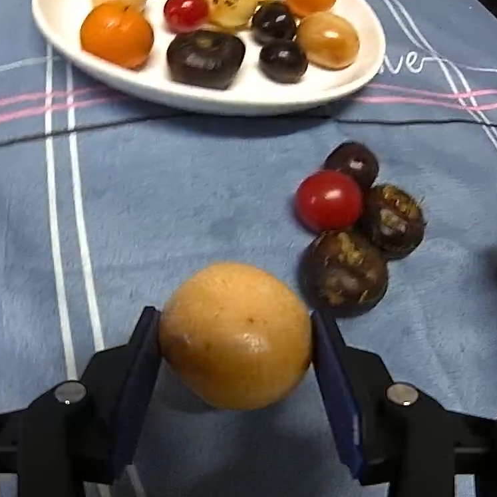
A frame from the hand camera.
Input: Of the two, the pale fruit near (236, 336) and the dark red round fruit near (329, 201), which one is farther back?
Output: dark red round fruit
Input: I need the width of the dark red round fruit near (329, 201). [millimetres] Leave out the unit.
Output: 33
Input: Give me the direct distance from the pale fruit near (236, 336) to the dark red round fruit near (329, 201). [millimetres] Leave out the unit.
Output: 106
